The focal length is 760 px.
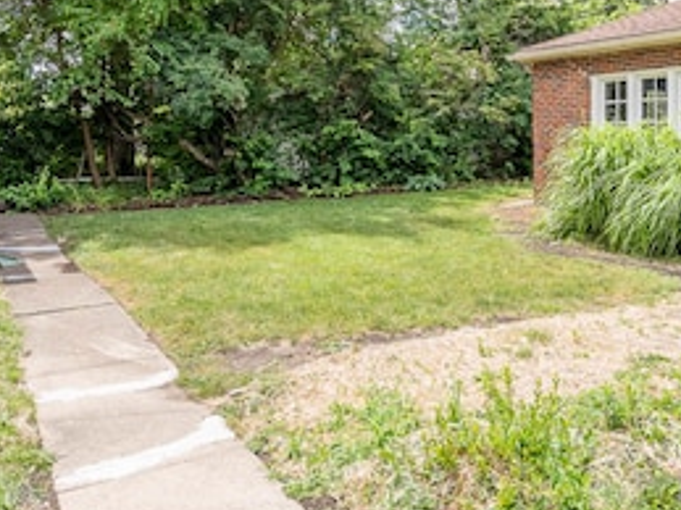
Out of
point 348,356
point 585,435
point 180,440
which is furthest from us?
point 348,356

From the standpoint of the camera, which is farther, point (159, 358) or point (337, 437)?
point (159, 358)

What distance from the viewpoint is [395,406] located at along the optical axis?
371cm

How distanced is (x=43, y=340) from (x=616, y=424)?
3922mm

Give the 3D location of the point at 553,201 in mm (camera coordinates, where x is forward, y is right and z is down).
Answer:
(8833, 2588, -649)

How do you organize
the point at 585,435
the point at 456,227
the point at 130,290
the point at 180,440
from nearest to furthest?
1. the point at 585,435
2. the point at 180,440
3. the point at 130,290
4. the point at 456,227

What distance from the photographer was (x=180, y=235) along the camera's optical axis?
33.4 feet

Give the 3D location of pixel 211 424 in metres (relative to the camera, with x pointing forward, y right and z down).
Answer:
(3.91, -0.57, 0.79)

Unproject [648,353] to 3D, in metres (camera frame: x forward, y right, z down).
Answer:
(4.32, 1.83, 0.59)

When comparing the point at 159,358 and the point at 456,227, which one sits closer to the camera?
the point at 159,358

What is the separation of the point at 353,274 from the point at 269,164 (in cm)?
828

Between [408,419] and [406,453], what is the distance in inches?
13.2

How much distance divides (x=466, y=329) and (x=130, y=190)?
11.1 meters

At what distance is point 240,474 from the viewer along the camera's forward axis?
3.34 meters

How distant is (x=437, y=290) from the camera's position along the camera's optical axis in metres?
6.35

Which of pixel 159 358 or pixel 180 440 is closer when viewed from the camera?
pixel 180 440

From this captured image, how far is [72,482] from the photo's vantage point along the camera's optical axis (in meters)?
3.39

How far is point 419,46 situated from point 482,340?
1286cm

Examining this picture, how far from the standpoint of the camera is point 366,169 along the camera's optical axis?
15.8 m

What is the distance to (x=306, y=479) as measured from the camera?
10.5 ft

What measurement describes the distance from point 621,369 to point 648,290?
2.23m

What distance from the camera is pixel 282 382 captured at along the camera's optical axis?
14.2 feet

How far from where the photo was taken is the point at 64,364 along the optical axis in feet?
16.6
